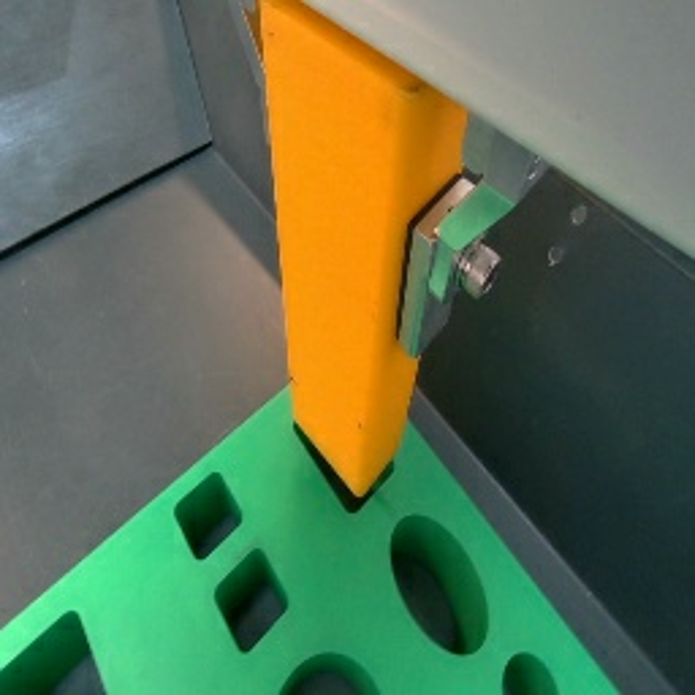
- I need to know: is the spot at <28, 663> over 10 centimeters from the camera?
[A] Yes [B] No
- A
- Based on this photo, what's the distance between the spot at <280, 446> and the spot at <628, 191>?
[A] 19.6 centimeters [B] 33.5 centimeters
- A
- Okay, the spot at <628, 191> versus the spot at <384, 568>: which one's closer to the camera?
[A] the spot at <628, 191> [B] the spot at <384, 568>
- A
